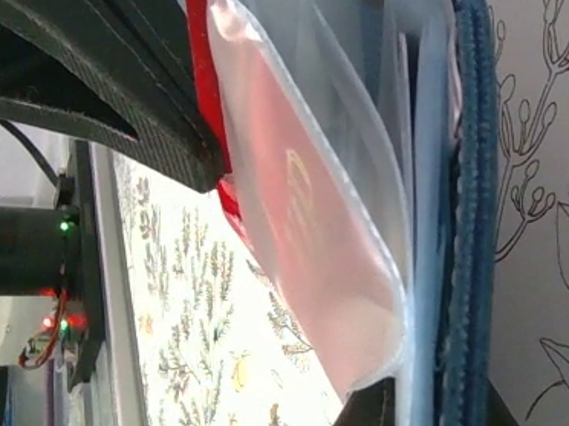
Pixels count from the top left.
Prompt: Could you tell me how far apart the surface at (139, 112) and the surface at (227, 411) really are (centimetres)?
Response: I get 16 centimetres.

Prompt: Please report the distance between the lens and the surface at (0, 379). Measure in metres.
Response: Around 0.91 metres.

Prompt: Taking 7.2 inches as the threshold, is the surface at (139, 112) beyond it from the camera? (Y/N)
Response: N

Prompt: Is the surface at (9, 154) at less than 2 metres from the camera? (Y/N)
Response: Y

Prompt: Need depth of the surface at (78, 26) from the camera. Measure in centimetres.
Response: Estimated at 12 centimetres.

